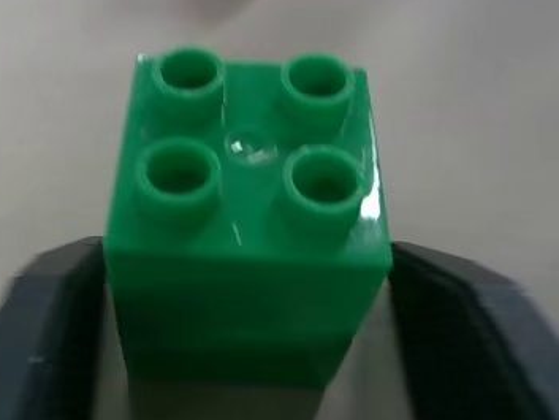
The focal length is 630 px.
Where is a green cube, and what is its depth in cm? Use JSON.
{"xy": [247, 244], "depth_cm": 7.4}
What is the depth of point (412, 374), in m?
0.09
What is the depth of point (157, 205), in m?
0.07
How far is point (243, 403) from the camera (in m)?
0.10
